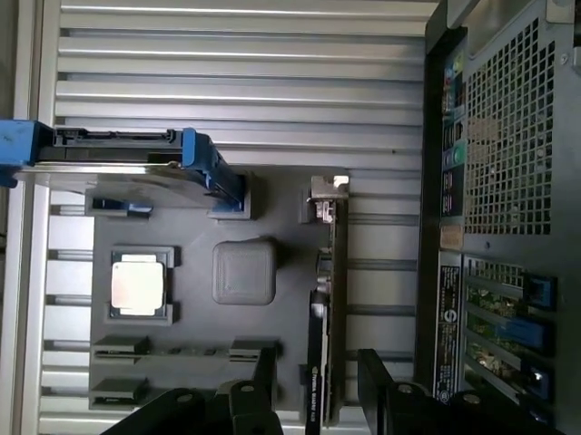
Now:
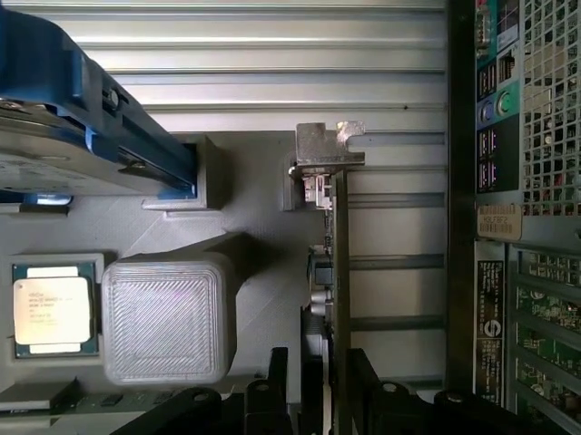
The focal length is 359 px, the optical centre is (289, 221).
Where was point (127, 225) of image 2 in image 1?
[190, 228]
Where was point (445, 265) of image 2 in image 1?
[417, 268]
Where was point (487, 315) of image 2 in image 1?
[447, 306]
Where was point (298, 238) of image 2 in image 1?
[310, 243]
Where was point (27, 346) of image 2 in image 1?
[118, 309]
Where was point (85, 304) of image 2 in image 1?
[160, 282]
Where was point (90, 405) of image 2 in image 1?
[160, 352]
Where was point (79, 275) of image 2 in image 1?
[157, 261]
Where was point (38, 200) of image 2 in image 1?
[130, 208]
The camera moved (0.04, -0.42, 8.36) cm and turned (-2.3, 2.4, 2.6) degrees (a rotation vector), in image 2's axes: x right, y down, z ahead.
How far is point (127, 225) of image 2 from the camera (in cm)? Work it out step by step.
Match in image 1: (190, 228)
Lens distortion: small
Without the rotation = (190, 228) rotated by (2.3, -2.4, -2.6) degrees = (174, 218)
Disparity in x = 174 - 127 = 47 px
Pixels from centre = 174 - 289 = -115 px
Depth = (focal length * move right - pixels from centre * move ahead) / disparity = (359 * 0.04 - (-115) * 8.36) / 47 = (14.36 - (-961.4)) / 47 = 975.76 / 47 = 20.8 cm
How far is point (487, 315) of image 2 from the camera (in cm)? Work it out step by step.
Match in image 1: (447, 306)
Lens distortion: small
Without the rotation = (447, 306) rotated by (2.3, -2.4, -2.6) degrees = (431, 283)
Disparity in x = 431 - 487 = -56 px
Pixels from centre = 431 - 289 = 142 px
Depth = (focal length * move right - pixels from centre * move ahead) / disparity = (359 * 0.04 - 142 * 8.36) / (-56) = (14.36 - 1187.12) / (-56) = -1172.76 / (-56) = 20.9 cm
